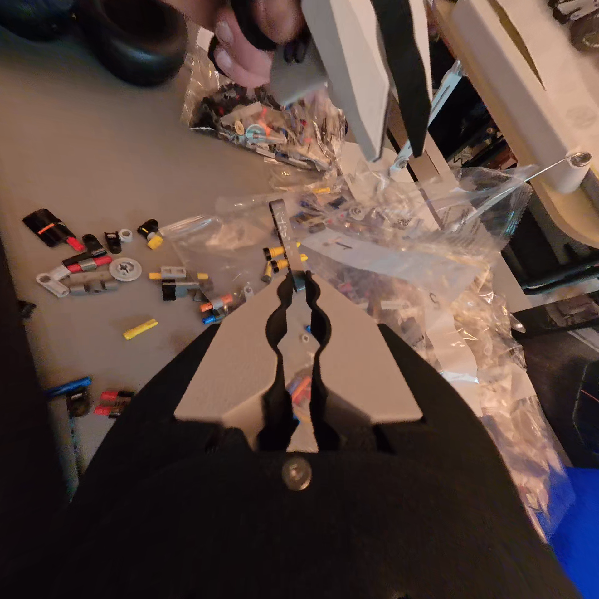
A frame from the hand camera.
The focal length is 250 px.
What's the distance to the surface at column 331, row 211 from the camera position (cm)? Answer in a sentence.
The camera is separated from the surface at column 331, row 211 by 26.4 centimetres.

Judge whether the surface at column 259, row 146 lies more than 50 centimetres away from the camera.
no

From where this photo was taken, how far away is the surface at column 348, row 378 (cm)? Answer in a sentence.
The z-distance from the camera to the surface at column 348, row 378 is 7.4 centimetres.

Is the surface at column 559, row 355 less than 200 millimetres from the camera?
no

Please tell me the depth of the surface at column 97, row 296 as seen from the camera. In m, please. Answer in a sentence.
Relative to the camera, the surface at column 97, row 296 sits at a depth of 0.167 metres.

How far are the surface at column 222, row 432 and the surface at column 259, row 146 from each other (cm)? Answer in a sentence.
The straight-line distance between the surface at column 222, row 432 and the surface at column 259, row 146 is 29.9 centimetres.

